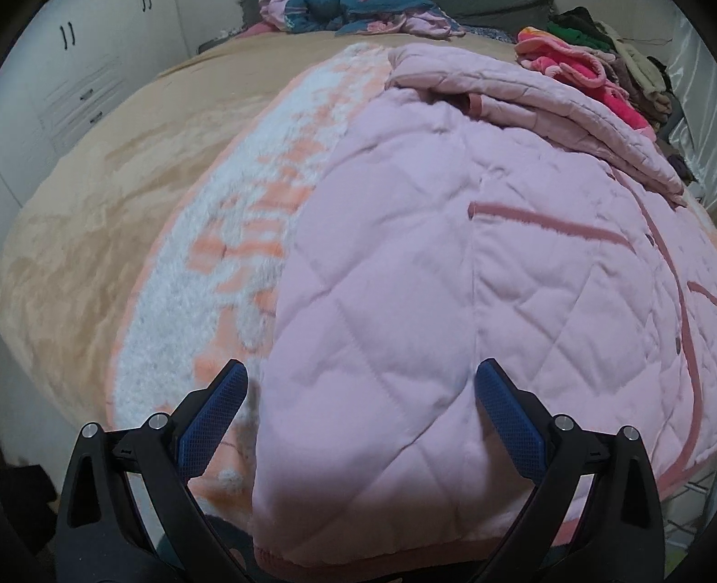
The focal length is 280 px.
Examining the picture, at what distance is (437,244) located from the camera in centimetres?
12.4

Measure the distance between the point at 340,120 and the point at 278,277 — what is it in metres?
0.197

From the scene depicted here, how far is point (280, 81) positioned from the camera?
36.8 centimetres

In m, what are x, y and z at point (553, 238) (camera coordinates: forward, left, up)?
(0.128, -0.110, 0.029)

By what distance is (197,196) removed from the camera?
0.186 m

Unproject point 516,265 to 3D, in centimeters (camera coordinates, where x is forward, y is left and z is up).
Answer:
(12.2, -7.7, 1.3)

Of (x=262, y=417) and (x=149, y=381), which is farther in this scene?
(x=149, y=381)

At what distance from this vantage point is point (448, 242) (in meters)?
0.126

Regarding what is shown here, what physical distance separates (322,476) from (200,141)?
0.346m

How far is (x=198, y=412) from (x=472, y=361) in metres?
0.103

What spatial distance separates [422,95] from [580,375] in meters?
0.275

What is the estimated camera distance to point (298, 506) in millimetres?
78

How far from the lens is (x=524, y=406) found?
7.3cm

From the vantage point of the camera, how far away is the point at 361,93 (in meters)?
0.301

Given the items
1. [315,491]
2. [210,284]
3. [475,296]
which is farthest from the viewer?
[210,284]

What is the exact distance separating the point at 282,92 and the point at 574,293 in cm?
42.7

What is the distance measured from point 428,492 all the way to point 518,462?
38 mm

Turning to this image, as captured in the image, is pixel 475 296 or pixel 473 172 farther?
pixel 473 172

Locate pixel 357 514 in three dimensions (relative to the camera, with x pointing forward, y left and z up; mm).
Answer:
(78, 1, -81)

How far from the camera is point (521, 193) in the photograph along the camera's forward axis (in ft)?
0.499

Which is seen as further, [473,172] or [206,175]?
[206,175]

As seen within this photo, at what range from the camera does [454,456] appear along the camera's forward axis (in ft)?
0.299

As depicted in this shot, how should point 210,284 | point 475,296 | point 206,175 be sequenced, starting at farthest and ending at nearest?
point 206,175, point 210,284, point 475,296
